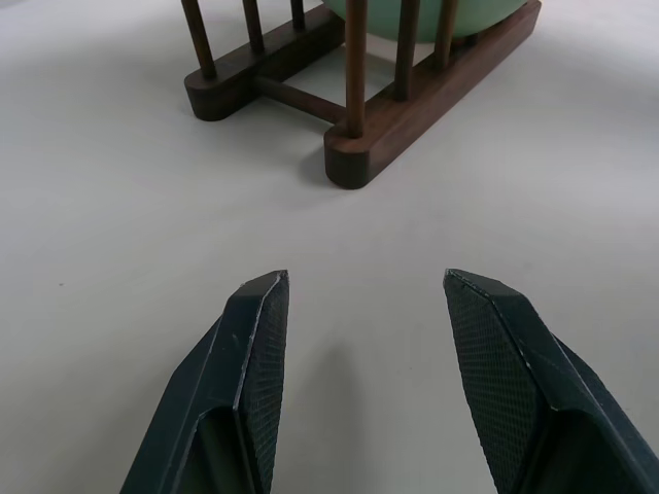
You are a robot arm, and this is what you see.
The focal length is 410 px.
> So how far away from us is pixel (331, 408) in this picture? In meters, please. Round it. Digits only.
0.12
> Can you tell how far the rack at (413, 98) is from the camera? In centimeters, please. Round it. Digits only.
21
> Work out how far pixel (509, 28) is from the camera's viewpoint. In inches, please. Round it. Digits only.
10
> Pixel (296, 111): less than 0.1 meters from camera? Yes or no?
No.
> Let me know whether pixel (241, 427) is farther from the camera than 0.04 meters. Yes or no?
Yes.
